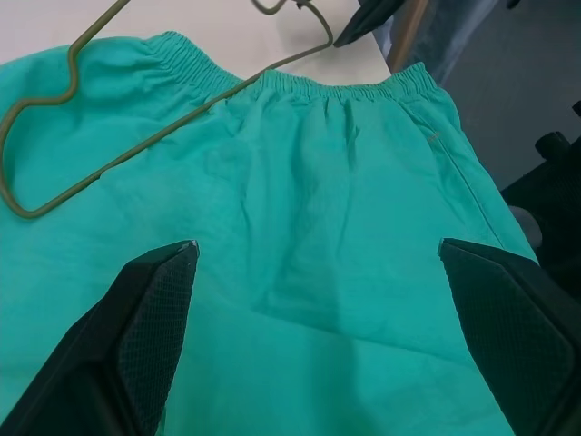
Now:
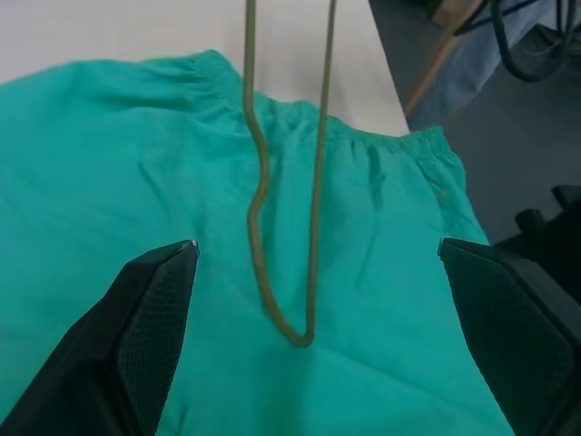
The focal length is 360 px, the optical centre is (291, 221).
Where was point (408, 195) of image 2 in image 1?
[392, 147]
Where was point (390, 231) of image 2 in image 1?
[373, 190]
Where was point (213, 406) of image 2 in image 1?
[195, 401]
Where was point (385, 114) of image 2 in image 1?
[364, 63]
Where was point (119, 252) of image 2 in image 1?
[93, 263]
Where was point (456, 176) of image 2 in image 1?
[445, 115]
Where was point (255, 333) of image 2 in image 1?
[233, 322]
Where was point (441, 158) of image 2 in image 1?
[427, 98]
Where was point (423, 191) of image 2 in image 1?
[409, 139]
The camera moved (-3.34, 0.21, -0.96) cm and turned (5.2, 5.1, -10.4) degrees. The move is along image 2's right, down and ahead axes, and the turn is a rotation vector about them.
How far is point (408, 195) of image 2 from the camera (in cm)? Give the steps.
Same point in image 1: (392, 147)
Lens distortion: small
Corrected for the turn = (392, 147) rotated by (-5.2, -5.1, 10.4) degrees = (366, 197)
Disparity in x = 366 - 408 = -42 px
Pixels from centre = 366 - 291 = 75 px
Depth = (focal length × move right - pixels from centre × move ahead) / disparity = (360 × (-3.34) - 75 × (-0.96)) / (-42) = (-1202.4 - (-72)) / (-42) = -1130.4 / (-42) = 26.9 cm
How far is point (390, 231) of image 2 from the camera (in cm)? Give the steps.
Same point in image 1: (373, 190)
Lens distortion: small
Corrected for the turn = (373, 190) rotated by (-5.2, -5.1, 10.4) degrees = (341, 235)
Disparity in x = 341 - 390 = -49 px
Pixels from centre = 341 - 291 = 50 px
Depth = (focal length × move right - pixels from centre × move ahead) / disparity = (360 × (-3.34) - 50 × (-0.96)) / (-49) = (-1202.4 - (-48)) / (-49) = -1154.4 / (-49) = 23.6 cm
